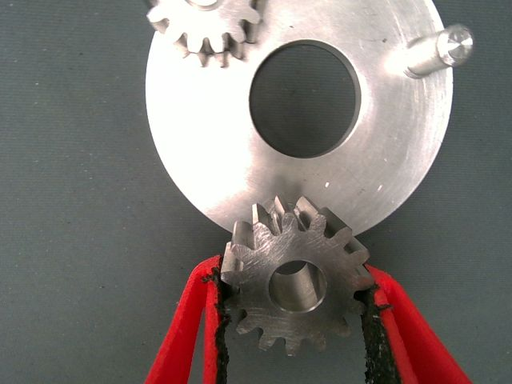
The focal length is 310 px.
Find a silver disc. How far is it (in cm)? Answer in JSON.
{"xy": [216, 156], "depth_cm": 13.8}
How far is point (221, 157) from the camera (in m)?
0.14
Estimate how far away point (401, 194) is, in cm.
15.1
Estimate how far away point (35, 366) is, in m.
0.16
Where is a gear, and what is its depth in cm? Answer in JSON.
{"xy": [299, 299], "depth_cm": 8.9}
